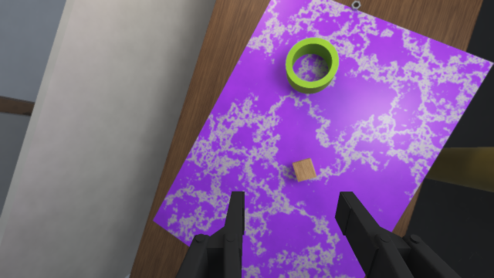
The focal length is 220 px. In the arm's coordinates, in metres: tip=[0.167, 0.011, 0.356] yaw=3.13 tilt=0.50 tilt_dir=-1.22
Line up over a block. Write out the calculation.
Block: at (304, 169)
Spot straight below the gripper: (291, 167)
Gap right in the picture ≈ 0.025 m
Gap up in the picture ≈ -0.002 m
Picture right, in the arm's axes = (cos(yaw), sin(yaw)) = (cos(3.13), sin(3.13)) = (-1.000, 0.012)
Picture up, in the arm's axes = (-sin(yaw), cos(yaw)) = (-0.012, -1.000)
Move = gap right × picture right + gap up × picture up = 0.025 × (-1.000, 0.012) + (-0.002) × (-0.012, -1.000) = (-0.025, 0.002) m
Goal = tip + move = (0.167, 0.011) + (-0.025, 0.002) = (0.142, 0.013) m
Distance to move = √((-0.025)² + 0.002²) = 0.025 m
Lined up already (within 0.02 m)? 0.025 ≥ 0.02, so no
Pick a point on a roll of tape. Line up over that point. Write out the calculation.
Roll of tape: at (316, 49)
Spot straight below the gripper: (291, 167)
Gap right in the picture ≈ 0.053 m
Gap up in the picture ≈ 0.244 m
Picture right, in the arm's axes = (cos(yaw), sin(yaw)) = (cos(3.13), sin(3.13)) = (-1.000, 0.012)
Picture up, in the arm's axes = (-sin(yaw), cos(yaw)) = (-0.012, -1.000)
Move = gap right × picture right + gap up × picture up = 0.053 × (-1.000, 0.012) + 0.244 × (-0.012, -1.000) = (-0.056, -0.243) m
Goal = tip + move = (0.167, 0.011) + (-0.056, -0.243) = (0.111, -0.232) m
Distance to move = √((-0.056)² + (-0.243)²) = 0.249 m
Lined up already (within 0.02 m)? 0.249 ≥ 0.02, so no
